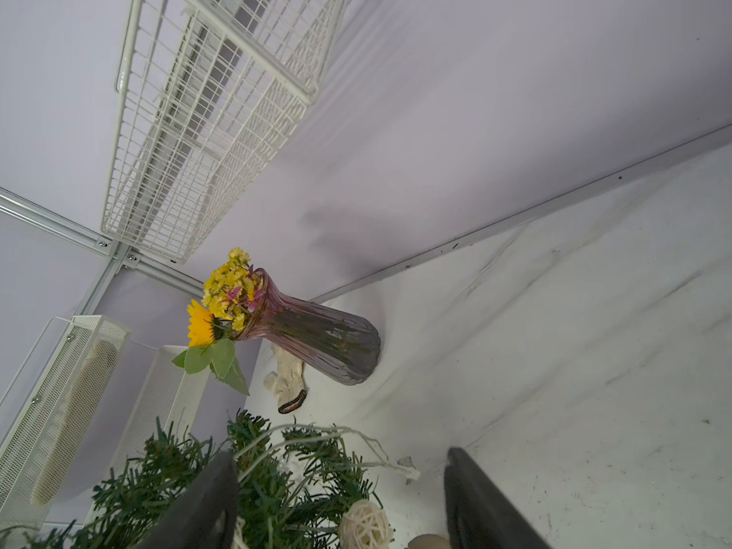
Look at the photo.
The gripper tips — how far from the vase (mm)? A rough figure will do. -> ~369 millimetres
